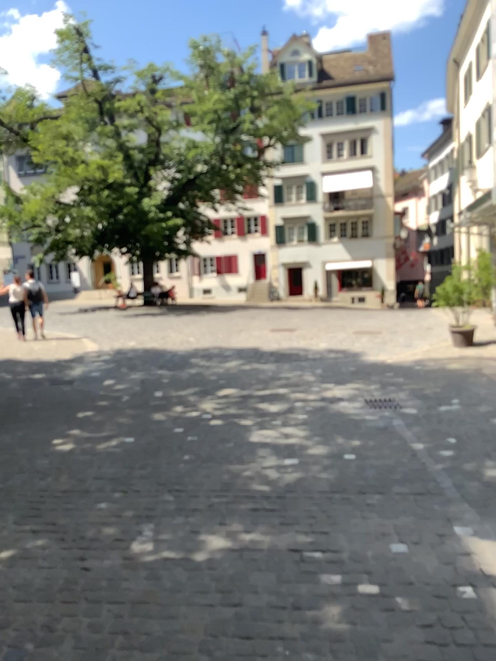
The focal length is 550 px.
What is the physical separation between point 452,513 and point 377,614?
1.19 metres

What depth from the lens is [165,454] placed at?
4555 millimetres

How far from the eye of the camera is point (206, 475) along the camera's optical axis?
160 inches

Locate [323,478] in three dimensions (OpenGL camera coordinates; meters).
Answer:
(0.54, -1.09, -3.98)

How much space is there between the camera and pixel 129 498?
12.0 feet

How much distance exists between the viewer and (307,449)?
465cm

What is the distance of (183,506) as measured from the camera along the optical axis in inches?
138

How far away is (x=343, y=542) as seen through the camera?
298 centimetres

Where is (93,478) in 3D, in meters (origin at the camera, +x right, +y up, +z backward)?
(-1.15, -1.10, -4.04)

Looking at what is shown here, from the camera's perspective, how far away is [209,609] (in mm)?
2381

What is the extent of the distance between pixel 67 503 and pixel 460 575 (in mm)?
2410

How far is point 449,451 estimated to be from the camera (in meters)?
4.43

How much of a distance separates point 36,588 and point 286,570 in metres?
1.20

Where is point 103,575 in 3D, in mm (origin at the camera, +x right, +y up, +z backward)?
(-716, -1215, -2684)

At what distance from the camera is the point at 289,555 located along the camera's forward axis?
9.36ft
